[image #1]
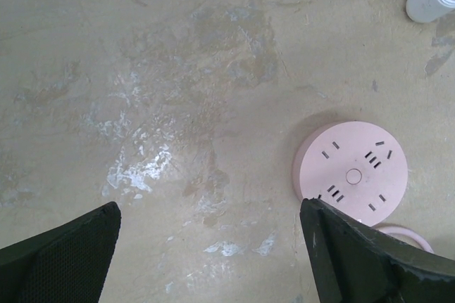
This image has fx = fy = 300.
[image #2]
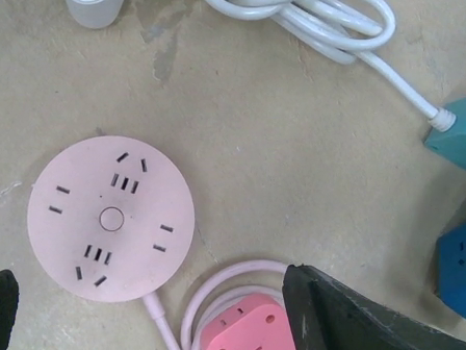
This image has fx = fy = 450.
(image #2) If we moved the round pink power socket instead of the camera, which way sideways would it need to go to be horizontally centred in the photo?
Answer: right
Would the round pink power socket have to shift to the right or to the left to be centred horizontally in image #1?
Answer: left
